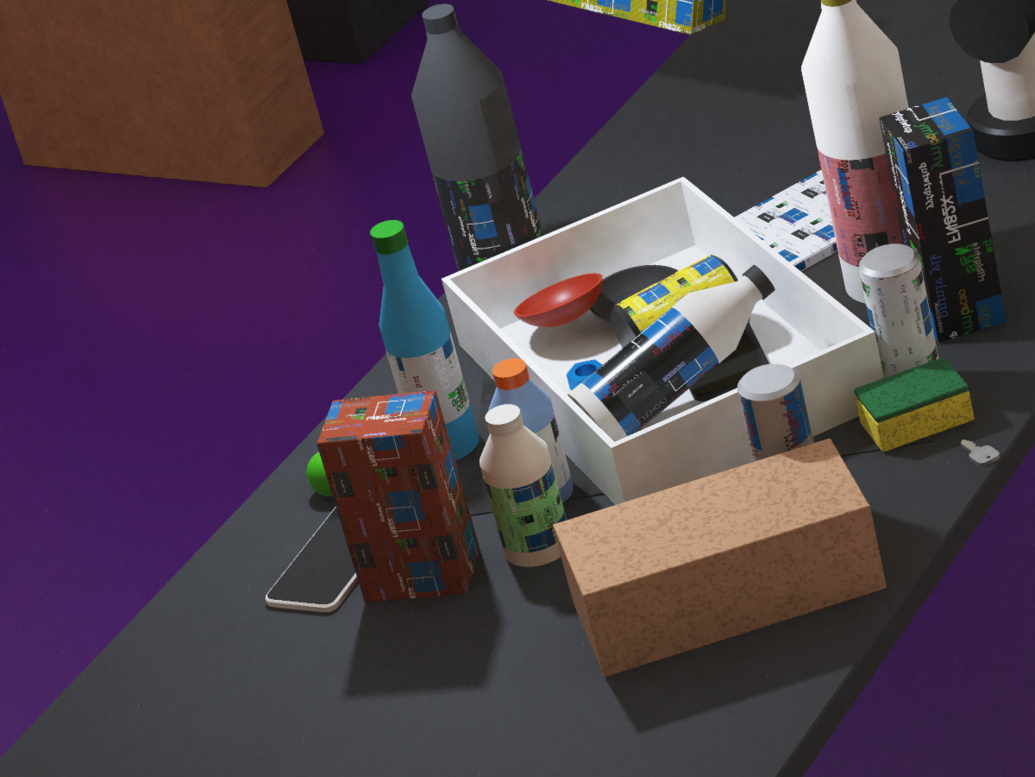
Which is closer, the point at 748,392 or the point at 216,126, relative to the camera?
the point at 748,392

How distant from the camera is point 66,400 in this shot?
508.3cm

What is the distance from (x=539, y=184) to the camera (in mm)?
5321

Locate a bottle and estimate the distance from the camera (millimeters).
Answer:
[472,145], 3204 millimeters

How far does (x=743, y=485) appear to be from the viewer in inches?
111.17

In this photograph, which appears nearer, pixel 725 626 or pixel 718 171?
pixel 725 626

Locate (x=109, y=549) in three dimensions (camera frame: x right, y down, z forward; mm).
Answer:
(-560, 221, 4710)

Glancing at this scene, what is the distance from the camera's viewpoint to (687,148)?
3.514 meters

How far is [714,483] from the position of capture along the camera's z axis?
283.6cm

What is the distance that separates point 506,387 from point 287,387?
2.039 metres

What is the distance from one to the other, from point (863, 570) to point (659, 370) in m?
0.325

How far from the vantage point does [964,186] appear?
3.021 m

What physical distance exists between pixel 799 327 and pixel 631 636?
19.14 inches

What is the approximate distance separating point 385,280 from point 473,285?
0.763 feet

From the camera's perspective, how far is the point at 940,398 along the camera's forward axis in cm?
295.5

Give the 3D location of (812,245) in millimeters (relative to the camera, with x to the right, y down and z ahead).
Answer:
(281, -136, 3269)

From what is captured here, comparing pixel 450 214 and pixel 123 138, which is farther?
pixel 123 138

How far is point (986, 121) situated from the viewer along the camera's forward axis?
10.992 feet
